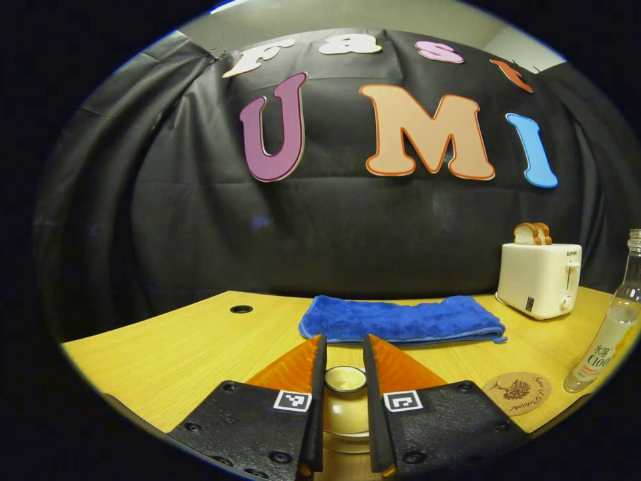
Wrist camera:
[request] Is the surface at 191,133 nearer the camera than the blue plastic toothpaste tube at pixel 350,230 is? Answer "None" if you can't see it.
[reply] None
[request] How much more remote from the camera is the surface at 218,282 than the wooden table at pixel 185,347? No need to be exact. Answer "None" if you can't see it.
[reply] From the viewpoint, the surface at 218,282 is farther than the wooden table at pixel 185,347 by approximately 14 in.
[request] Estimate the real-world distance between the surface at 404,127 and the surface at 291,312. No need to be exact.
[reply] The distance from the surface at 404,127 to the surface at 291,312 is 22 in.
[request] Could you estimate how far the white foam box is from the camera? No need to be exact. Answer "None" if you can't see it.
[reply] None
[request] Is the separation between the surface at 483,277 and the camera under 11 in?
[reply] No.
